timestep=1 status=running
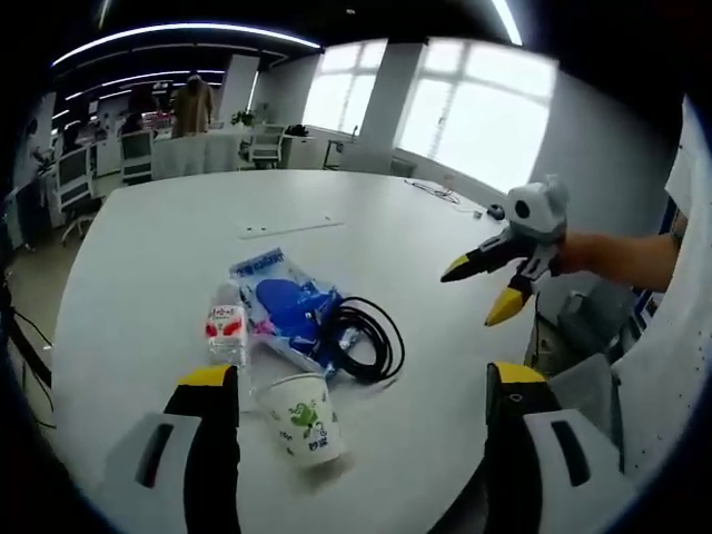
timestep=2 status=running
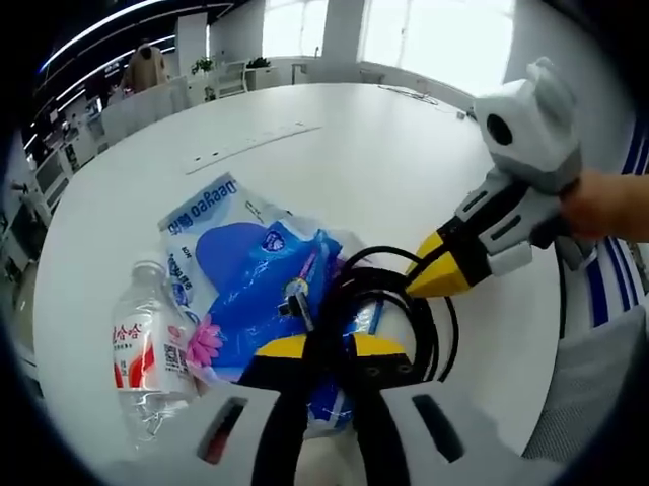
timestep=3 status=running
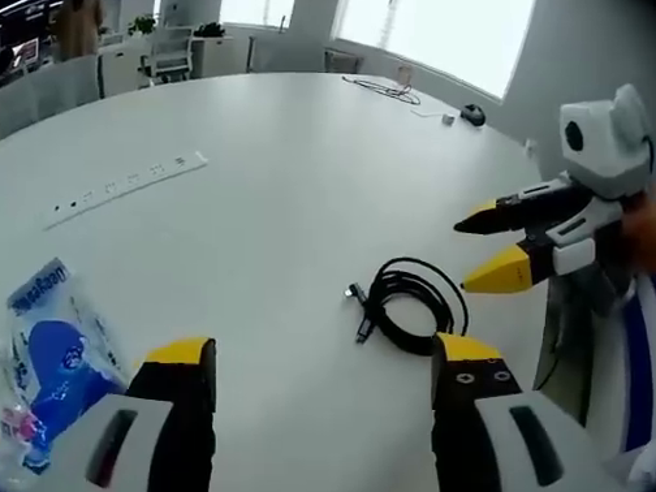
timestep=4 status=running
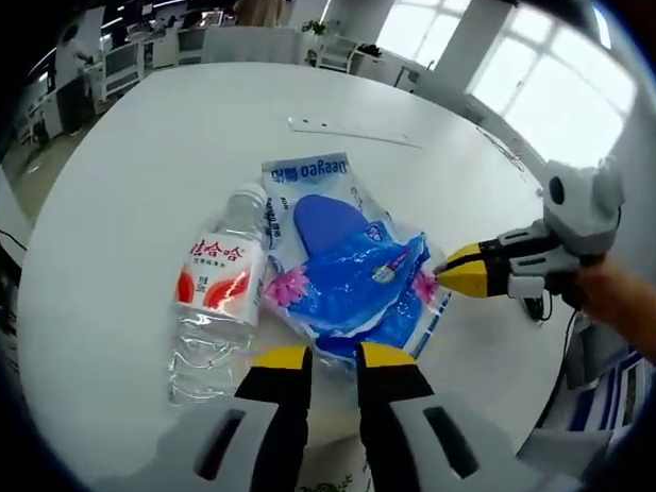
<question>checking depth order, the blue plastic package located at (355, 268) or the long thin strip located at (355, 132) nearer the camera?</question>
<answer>blue plastic package</answer>
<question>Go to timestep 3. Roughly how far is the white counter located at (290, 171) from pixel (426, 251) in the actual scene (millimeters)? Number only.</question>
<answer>252</answer>
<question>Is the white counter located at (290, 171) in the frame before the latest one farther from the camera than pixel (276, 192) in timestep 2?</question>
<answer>Yes.</answer>
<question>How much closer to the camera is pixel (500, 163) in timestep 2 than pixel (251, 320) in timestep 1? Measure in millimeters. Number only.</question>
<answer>167</answer>
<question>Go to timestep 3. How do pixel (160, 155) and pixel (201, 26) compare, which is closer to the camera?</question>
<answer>pixel (160, 155)</answer>
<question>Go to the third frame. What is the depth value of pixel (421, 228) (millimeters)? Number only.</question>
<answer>408</answer>
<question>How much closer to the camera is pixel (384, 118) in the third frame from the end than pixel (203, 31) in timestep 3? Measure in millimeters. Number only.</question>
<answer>1713</answer>
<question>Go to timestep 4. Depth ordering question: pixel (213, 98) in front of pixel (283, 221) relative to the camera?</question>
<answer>No.</answer>
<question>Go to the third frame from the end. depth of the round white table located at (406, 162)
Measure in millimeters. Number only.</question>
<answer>348</answer>
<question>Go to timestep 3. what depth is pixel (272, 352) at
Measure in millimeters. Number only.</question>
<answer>228</answer>
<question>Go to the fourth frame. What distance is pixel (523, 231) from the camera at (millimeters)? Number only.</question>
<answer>155</answer>
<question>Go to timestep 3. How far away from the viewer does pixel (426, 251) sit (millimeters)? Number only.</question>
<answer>371</answer>
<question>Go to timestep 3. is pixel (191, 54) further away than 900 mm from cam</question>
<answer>Yes.</answer>
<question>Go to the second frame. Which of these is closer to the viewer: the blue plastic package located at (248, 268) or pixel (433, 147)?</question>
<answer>blue plastic package located at (248, 268)</answer>
